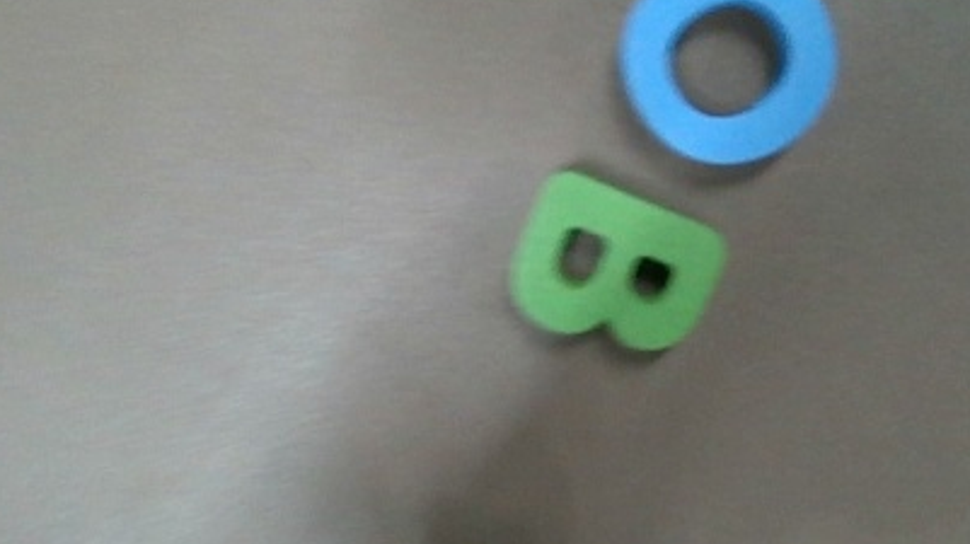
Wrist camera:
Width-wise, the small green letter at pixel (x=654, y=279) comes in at 2 cm.
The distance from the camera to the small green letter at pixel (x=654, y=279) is 15 cm.
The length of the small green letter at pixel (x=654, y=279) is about 3 cm.
